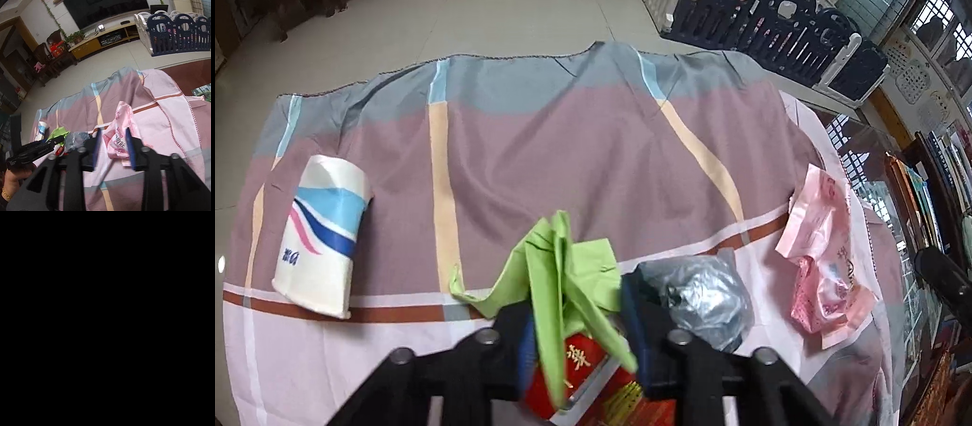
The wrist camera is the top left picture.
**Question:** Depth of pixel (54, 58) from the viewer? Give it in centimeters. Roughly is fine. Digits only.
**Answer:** 192

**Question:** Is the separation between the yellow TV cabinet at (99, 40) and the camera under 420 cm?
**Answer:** Yep

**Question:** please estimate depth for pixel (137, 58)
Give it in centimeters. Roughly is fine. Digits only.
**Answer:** 126

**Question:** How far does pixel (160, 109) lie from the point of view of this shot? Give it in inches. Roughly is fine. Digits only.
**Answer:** 9

